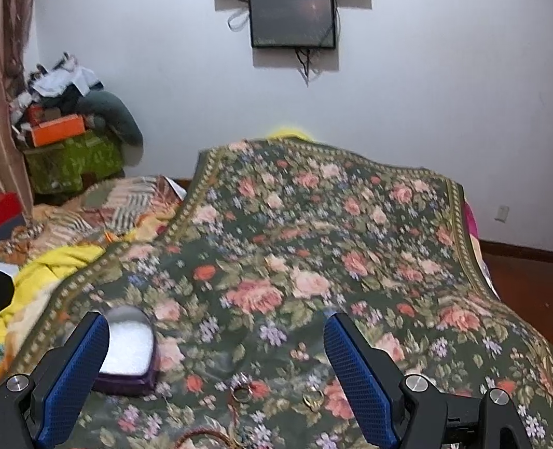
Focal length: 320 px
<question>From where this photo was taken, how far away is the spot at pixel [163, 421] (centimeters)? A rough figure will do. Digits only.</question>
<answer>23</answer>
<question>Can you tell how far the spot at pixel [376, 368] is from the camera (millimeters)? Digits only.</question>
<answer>86</answer>
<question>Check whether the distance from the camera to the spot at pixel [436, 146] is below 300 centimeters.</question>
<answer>yes</answer>
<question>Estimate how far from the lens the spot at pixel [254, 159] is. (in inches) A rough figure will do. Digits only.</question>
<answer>32</answer>
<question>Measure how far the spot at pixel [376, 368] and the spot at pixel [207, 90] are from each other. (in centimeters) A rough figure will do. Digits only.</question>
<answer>168</answer>
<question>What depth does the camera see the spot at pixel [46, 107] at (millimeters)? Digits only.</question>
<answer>1269</answer>
